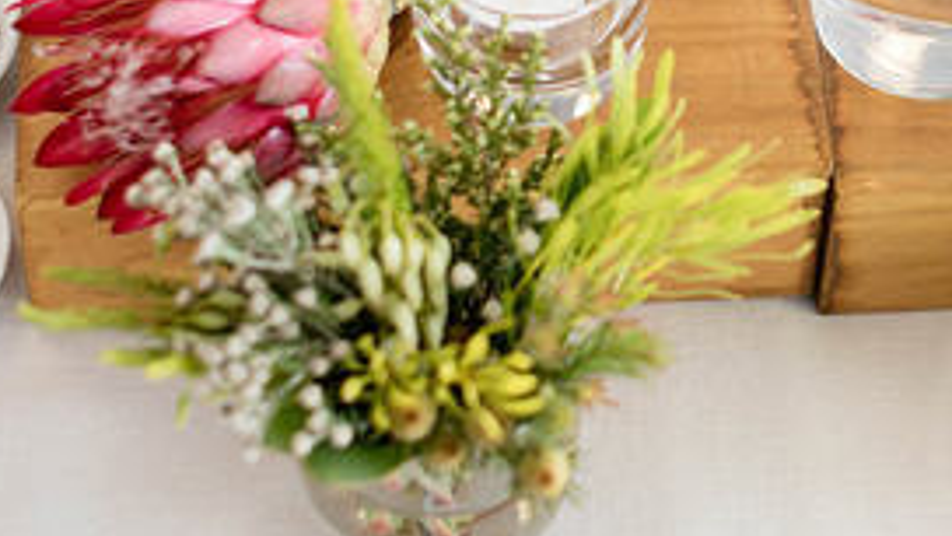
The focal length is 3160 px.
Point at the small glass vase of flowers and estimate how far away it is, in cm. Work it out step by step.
Pixel: (435, 292)
Endpoints: (22, 313), (813, 180)
Apparent span = √((813 − 22)² + (313 − 180)²) = 802 px
Physical span ≈ 19.3 cm
Distance = focal length × physical span / apparent span = 3160 × 19.3 / 802 = 76.0 cm
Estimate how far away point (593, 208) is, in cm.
76.7
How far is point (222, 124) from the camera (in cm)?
80.2
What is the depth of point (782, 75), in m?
0.898
